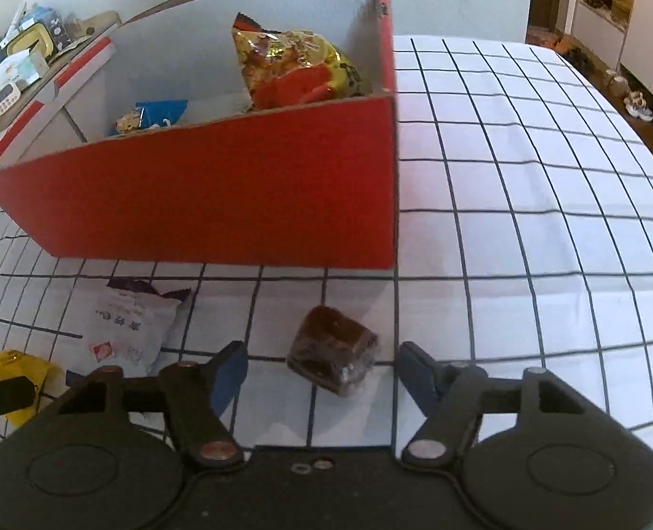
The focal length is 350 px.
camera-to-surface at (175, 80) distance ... 30.6 cm
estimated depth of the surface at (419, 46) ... 33.7 cm
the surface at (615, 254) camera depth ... 17.4 cm
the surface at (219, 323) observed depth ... 18.9 cm
